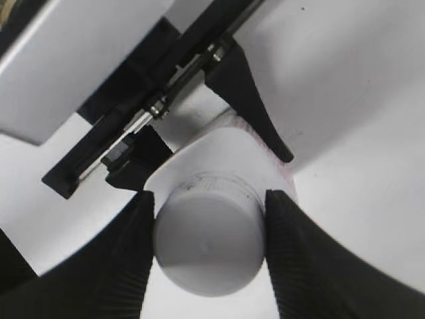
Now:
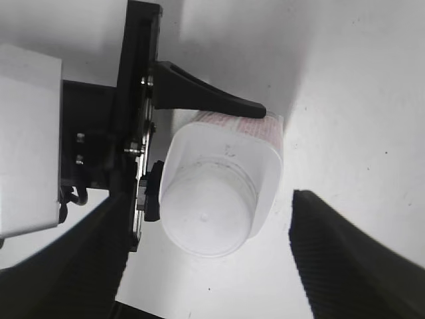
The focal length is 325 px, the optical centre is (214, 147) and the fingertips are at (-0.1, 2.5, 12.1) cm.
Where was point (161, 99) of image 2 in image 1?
[217, 80]
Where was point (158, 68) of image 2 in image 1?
[234, 49]
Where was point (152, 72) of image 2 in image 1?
[225, 47]
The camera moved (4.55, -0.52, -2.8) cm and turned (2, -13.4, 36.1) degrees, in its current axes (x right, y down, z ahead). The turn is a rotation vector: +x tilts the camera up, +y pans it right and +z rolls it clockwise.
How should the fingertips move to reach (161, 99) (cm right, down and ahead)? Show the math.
Match in image 1: (217, 80)
Lens distortion: small
Corrected for the turn = (217, 80) rotated by (-2, 13.4, -36.1) degrees = (252, 78)
Parallax in x = 252 − 161 = 91 px
Pixels from centre = 252 − 214 = 38 px
Depth = (focal length × move right − pixels from centre × move ahead) / parallax = (325 × 4.55 − 38 × (-2.8)) / 91 = (1478.75 − (-106.4)) / 91 = 1585.15 / 91 = 17.4 cm
Right of the camera = (x − centre x) × depth / focal length = (161 − 214) × 17.4 / 325 = -2.8 cm
Down from the camera = (y − centre y) × depth / focal length = (99 − 147) × 17.4 / 325 = -2.6 cm
Offset = (right, down, depth) − fingertips = (-2.8, -2.6, 17.4) − (-0.1, 2.5, 12.1) = (-2.7, -5.1, 5.3) cm
Between the fingers? no
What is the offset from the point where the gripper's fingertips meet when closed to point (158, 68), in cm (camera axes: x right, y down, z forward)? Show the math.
Match in image 1: (234, 49)
Lens distortion: small
Corrected for the turn = (234, 49) rotated by (-2, 13.4, -36.1) degrees = (247, 43)
Parallax in x = 247 − 158 = 89 px
Pixels from centre = 247 − 214 = 33 px
Depth = (focal length × move right − pixels from centre × move ahead) / parallax = (325 × 4.55 − 33 × (-2.8)) / 89 = (1478.75 − (-92.4)) / 89 = 1571.15 / 89 = 17.7 cm
Right of the camera = (x − centre x) × depth / focal length = (158 − 214) × 17.7 / 325 = -3.0 cm
Down from the camera = (y − centre y) × depth / focal length = (68 − 147) × 17.7 / 325 = -4.3 cm
Offset = (right, down, depth) − fingertips = (-3.0, -4.3, 17.7) − (-0.1, 2.5, 12.1) = (-2.9, -6.8, 5.6) cm
Between the fingers? no
